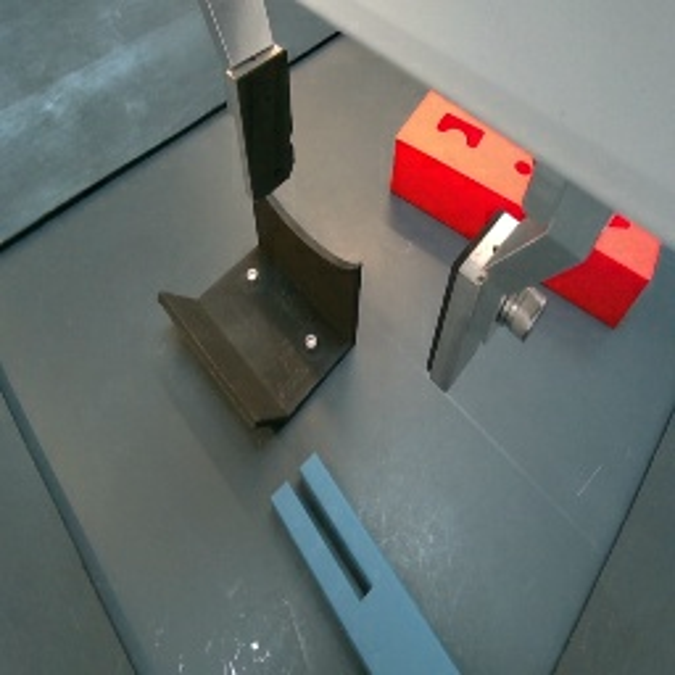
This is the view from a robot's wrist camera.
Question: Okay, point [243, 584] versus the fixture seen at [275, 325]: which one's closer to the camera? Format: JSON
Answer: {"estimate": "point [243, 584]"}

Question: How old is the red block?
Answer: The photo can't tell me how old the red block is.

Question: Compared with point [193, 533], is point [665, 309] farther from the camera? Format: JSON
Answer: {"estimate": true}

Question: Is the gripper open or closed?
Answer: The gripper is open.

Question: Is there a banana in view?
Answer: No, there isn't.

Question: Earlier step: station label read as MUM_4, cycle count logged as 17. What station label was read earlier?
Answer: MUM_4

